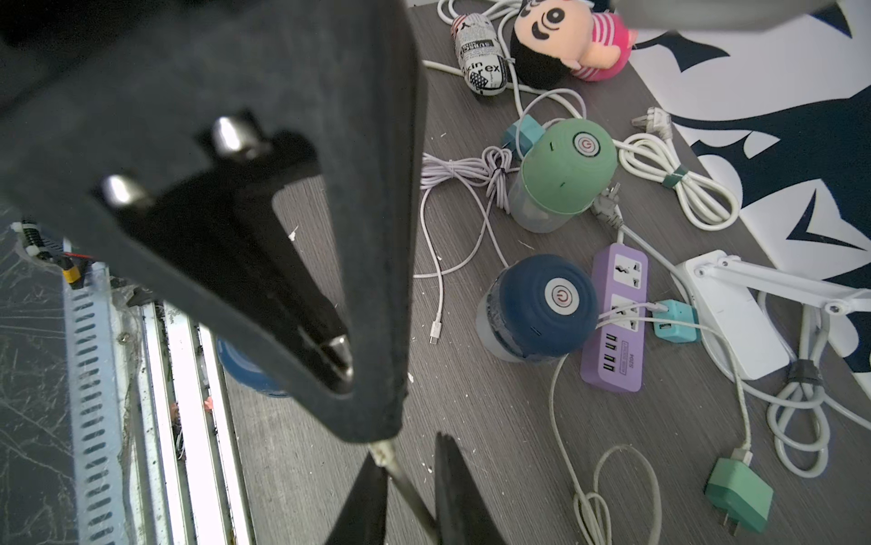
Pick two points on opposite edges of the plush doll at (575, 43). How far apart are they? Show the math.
True size ≈ 17.0 cm
Opposite edges: (511, 43), (633, 43)
Size in the image = 633 - 511 = 122 px
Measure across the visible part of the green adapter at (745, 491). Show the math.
True size ≈ 4.9 cm
Opposite edges: (719, 508), (763, 480)
Size in the image = √((763 - 719)² + (508 - 480)²) = 52 px
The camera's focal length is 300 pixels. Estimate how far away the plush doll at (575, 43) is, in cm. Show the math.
Depth = focal length × true size / size in the image = 300 × 17.0 / 122 = 41.8 cm
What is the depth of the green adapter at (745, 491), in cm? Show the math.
Depth = focal length × true size / size in the image = 300 × 4.9 / 52 = 28.3 cm
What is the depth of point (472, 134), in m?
0.442
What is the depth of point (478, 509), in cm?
6.6
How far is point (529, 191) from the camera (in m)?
0.349
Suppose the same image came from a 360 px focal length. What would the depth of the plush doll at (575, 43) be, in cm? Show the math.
Depth = focal length × true size / size in the image = 360 × 17.0 / 122 = 50.2 cm
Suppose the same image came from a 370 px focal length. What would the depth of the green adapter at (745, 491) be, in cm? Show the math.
Depth = focal length × true size / size in the image = 370 × 4.9 / 52 = 34.9 cm
